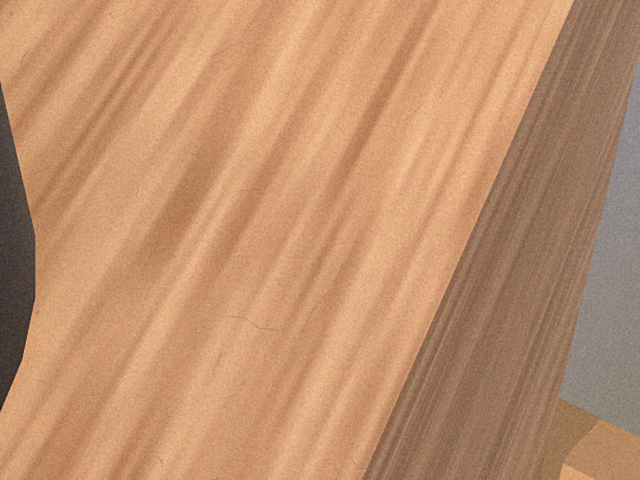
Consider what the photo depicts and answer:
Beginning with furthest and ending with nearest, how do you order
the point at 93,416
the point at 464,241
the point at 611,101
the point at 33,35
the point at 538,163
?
the point at 611,101, the point at 538,163, the point at 33,35, the point at 464,241, the point at 93,416

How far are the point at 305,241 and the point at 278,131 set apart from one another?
0.03 metres

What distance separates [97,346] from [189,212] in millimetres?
35

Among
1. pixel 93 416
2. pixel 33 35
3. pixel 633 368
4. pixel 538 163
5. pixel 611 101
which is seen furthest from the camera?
pixel 633 368

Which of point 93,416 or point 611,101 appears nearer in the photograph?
point 93,416

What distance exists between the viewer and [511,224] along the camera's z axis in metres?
0.35

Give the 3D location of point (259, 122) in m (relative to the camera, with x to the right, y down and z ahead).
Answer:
(-0.013, -0.025, 0.312)

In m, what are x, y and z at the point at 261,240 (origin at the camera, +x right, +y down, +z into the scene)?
(-0.012, 0.000, 0.294)

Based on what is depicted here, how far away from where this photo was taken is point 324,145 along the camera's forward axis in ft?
1.01

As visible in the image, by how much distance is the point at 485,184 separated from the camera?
30.2 centimetres

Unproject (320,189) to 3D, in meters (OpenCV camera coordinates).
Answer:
(0.000, -0.010, 0.301)

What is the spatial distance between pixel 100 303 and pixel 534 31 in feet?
0.38

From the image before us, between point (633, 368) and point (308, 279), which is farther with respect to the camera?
point (633, 368)

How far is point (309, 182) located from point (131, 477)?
2.89 inches

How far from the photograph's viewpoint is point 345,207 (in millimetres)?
298

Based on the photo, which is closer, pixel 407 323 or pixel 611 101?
pixel 407 323

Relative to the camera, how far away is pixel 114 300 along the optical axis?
286mm

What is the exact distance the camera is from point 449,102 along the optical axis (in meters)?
0.32

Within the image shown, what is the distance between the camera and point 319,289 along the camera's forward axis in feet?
0.94

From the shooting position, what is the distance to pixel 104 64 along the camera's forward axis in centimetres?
32.2

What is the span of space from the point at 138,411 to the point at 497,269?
0.11 metres

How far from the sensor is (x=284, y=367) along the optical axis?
27.6 cm

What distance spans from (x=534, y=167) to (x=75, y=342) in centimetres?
13.1
